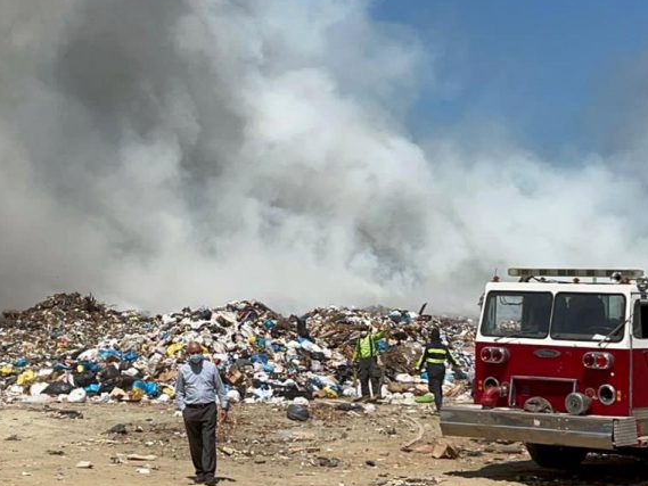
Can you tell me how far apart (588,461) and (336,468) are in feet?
11.1

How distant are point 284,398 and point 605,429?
991cm

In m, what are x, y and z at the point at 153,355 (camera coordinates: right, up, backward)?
(-3.69, -2.43, -22.61)

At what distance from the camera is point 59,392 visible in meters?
19.7

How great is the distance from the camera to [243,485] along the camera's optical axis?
37.9 ft

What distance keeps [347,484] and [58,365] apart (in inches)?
447

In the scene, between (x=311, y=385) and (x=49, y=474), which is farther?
(x=311, y=385)

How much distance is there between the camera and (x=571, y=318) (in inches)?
455

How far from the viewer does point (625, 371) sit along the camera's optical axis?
11.0m

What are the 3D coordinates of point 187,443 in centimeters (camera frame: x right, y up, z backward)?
(-193, -283, -1484)

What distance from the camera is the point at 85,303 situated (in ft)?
108

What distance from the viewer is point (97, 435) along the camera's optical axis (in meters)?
15.3

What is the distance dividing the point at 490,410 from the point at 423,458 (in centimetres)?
264

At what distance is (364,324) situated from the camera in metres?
27.1

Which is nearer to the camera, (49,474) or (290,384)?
(49,474)

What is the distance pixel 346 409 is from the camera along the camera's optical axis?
18.6 meters

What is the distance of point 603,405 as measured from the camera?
11092 millimetres

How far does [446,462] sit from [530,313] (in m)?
2.82

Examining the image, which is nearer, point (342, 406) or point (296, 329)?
point (342, 406)

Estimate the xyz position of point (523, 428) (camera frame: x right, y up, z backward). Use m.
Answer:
(2.13, -1.98, -11.26)

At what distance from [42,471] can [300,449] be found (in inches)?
157

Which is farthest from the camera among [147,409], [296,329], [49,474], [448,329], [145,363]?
[448,329]

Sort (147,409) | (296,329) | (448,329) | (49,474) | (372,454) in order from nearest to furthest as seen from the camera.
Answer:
1. (49,474)
2. (372,454)
3. (147,409)
4. (296,329)
5. (448,329)
